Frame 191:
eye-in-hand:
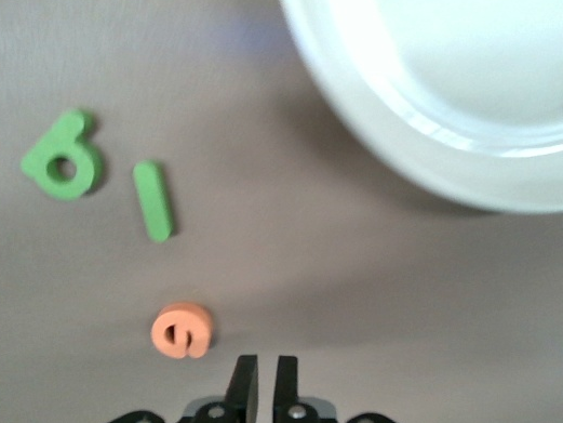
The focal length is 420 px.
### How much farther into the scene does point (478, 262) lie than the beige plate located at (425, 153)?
3.5 cm

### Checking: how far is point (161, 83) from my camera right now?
16.1 cm

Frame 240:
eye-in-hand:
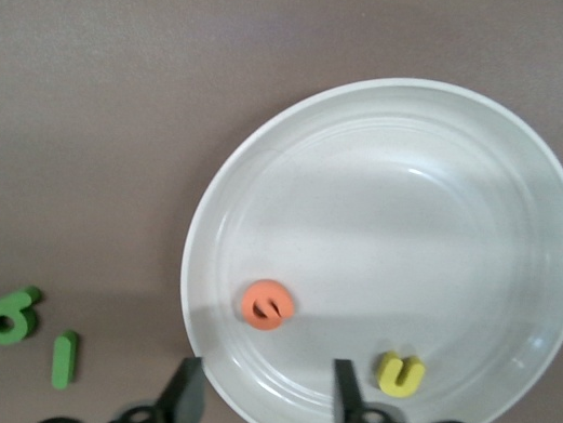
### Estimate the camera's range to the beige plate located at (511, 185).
20.4 cm

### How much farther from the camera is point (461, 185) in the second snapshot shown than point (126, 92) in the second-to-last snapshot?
5.0 cm

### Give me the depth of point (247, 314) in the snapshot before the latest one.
19.1 cm

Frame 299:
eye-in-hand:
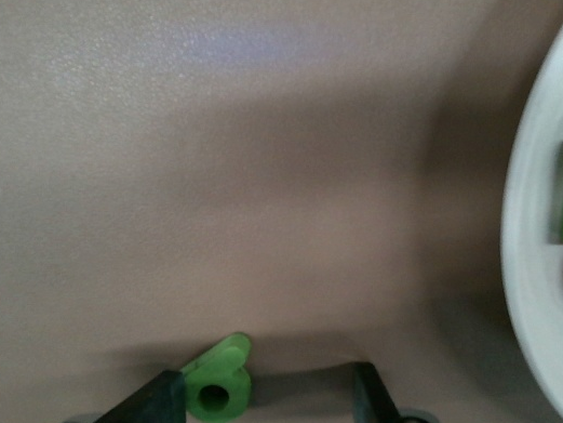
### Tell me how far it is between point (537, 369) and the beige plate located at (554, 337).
1.8 cm

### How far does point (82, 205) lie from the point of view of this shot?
13.6 cm

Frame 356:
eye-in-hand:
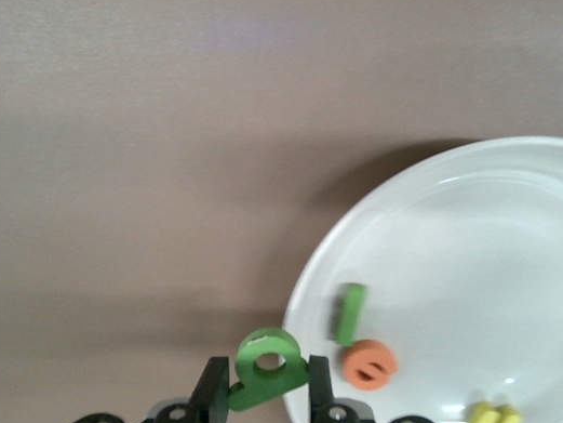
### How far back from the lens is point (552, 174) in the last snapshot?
17.9 cm

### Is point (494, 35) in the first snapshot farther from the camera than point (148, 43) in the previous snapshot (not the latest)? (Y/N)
Y

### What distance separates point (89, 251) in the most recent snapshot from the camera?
20.1 cm

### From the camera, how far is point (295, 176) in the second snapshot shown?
20.8 cm

